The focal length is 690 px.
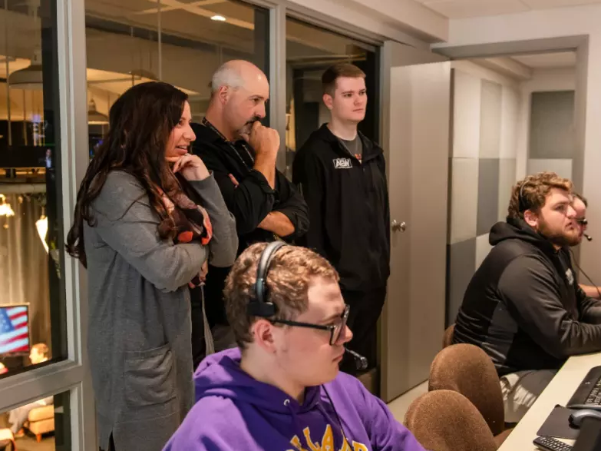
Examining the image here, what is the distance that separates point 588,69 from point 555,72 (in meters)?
3.01

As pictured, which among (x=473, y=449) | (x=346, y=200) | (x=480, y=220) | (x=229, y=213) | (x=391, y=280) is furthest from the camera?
(x=480, y=220)

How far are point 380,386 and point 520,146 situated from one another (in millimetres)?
3930

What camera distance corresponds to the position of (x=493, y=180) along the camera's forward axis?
20.3 feet

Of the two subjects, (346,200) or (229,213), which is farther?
(346,200)

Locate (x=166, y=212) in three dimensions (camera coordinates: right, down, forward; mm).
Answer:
(-373, -36, 1907)

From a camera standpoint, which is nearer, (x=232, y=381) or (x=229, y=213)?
(x=232, y=381)

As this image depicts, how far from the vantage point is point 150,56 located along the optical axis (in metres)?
2.60

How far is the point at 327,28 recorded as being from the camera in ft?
11.7

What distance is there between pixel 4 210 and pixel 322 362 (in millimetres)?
1320

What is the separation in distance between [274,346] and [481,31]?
12.1 feet

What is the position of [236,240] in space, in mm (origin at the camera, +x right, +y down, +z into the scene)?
(-196, 47, 2114)

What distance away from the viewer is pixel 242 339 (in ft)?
4.42

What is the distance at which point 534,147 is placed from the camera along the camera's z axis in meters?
7.16

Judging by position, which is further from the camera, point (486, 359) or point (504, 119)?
point (504, 119)

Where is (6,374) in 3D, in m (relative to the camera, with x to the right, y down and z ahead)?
(-0.92, 0.47, 2.13)

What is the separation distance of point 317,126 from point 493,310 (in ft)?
4.97

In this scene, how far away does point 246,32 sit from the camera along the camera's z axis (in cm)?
314

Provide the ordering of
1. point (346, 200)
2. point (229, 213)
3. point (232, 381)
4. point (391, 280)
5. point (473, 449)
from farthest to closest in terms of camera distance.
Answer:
point (391, 280)
point (346, 200)
point (229, 213)
point (473, 449)
point (232, 381)

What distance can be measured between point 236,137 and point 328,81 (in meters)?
0.87

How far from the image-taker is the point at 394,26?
4069 millimetres

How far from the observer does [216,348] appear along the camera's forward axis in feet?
7.87

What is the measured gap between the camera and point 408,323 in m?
4.29
